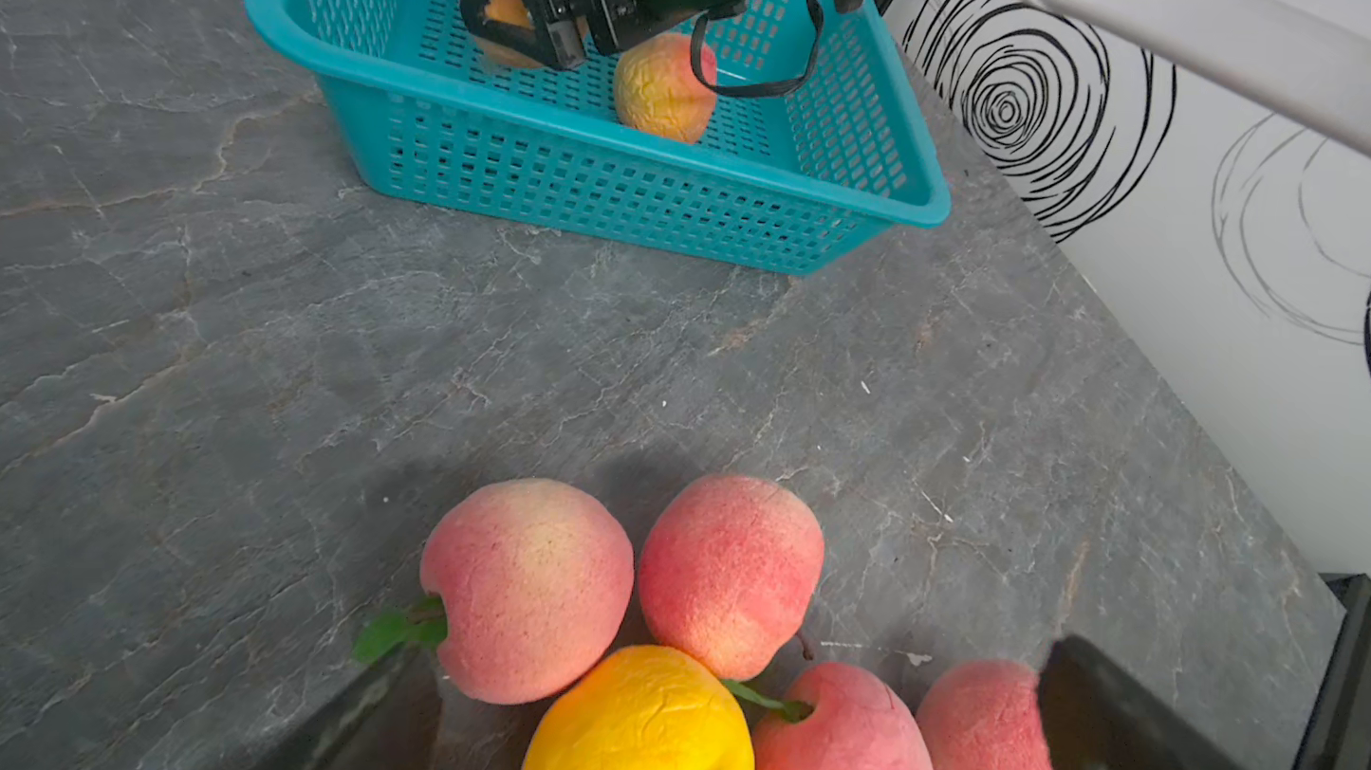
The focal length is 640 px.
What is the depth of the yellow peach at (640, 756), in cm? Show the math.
True size ≈ 7.4 cm
Edges: (525, 756), (752, 756)
Size in the image = 752 - 525 = 227 px
Distance = focal length * true size / size in the image = 640 * 7.4 / 227 = 20.9 cm
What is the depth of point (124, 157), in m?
0.296
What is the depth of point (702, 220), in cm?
37.2
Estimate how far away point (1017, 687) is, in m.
0.277
